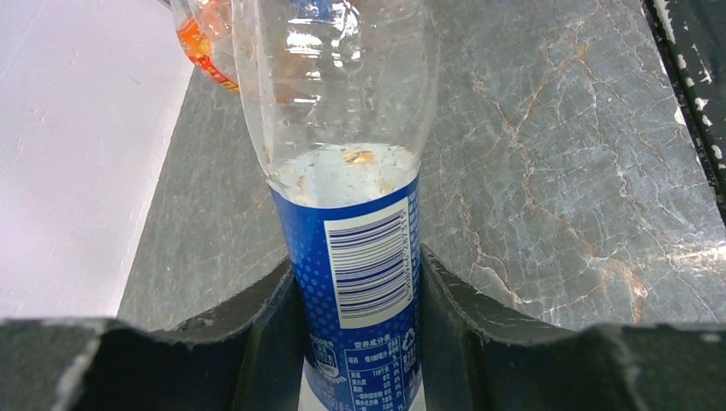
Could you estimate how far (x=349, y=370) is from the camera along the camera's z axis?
4.18 inches

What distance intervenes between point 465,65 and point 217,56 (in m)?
0.27

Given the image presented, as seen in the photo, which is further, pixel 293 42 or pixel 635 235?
pixel 635 235

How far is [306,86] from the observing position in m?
0.09

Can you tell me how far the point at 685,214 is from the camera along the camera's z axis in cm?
20.2

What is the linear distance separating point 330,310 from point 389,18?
0.245 feet

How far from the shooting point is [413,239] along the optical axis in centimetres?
10.3

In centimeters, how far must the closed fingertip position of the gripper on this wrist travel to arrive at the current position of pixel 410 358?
4.8

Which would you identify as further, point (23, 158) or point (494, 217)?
point (23, 158)

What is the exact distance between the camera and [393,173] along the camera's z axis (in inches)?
3.57

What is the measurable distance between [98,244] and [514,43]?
652mm

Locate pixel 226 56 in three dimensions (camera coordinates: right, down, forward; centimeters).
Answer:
(-15.7, -16.5, 40.6)

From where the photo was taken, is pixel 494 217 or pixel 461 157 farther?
pixel 461 157

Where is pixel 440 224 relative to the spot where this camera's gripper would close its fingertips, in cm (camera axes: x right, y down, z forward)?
(5.8, -0.5, 14.0)

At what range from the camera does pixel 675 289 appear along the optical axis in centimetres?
19.3

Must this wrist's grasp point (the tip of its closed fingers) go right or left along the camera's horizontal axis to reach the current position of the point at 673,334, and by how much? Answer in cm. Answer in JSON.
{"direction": "right", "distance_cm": 3.0}

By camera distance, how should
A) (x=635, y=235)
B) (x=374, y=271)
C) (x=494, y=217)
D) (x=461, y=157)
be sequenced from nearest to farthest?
(x=374, y=271), (x=635, y=235), (x=494, y=217), (x=461, y=157)

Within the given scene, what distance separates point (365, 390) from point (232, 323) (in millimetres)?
53

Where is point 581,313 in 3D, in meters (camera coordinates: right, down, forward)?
(0.124, 0.062, 0.213)

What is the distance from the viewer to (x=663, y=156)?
0.22m

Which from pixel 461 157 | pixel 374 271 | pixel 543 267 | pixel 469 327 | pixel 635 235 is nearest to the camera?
pixel 469 327

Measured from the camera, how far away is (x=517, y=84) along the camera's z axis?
0.29 metres

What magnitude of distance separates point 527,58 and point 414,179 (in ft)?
0.85

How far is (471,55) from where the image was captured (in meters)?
0.33

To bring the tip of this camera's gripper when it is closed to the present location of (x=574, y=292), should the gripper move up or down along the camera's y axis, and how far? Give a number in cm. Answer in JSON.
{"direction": "down", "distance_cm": 3.3}

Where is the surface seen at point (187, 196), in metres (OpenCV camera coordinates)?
(-0.278, -0.016, 0.563)

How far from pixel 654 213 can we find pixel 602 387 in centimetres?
22.6
